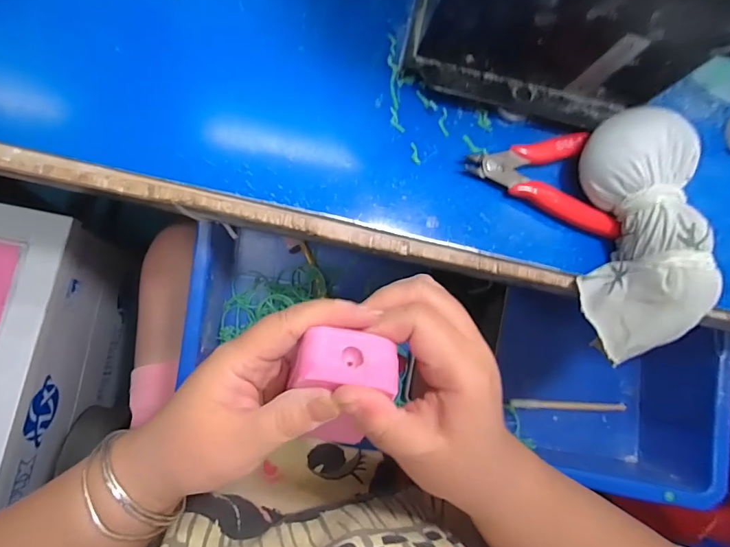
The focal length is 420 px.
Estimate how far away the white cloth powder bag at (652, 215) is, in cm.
24.9
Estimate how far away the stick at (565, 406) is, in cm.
39.2
